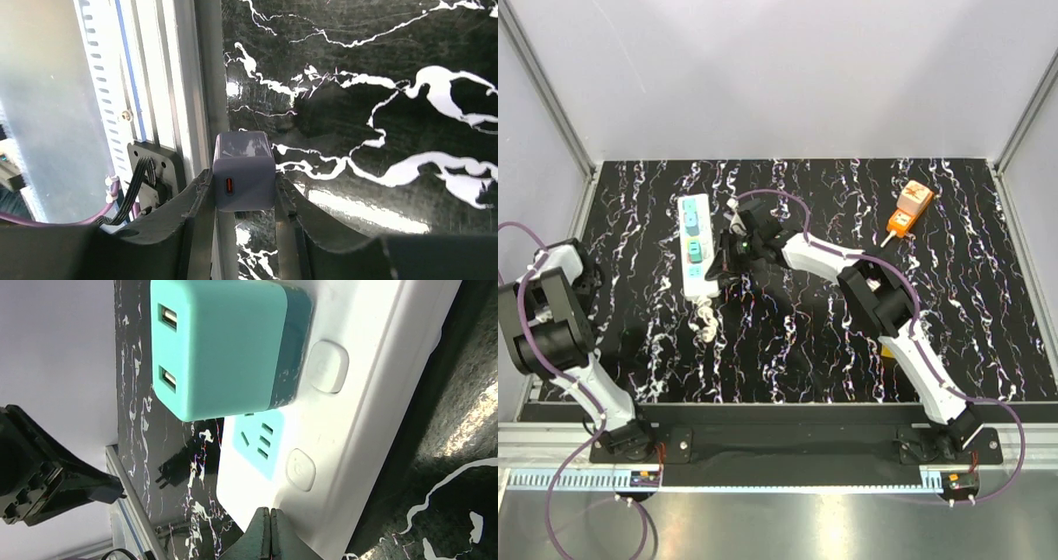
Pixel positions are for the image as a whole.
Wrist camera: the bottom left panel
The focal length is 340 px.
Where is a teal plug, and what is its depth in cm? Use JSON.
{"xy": [224, 342], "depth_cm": 9.4}
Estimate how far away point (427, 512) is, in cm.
12.8
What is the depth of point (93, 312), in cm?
41.8
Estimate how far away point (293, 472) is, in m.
0.14
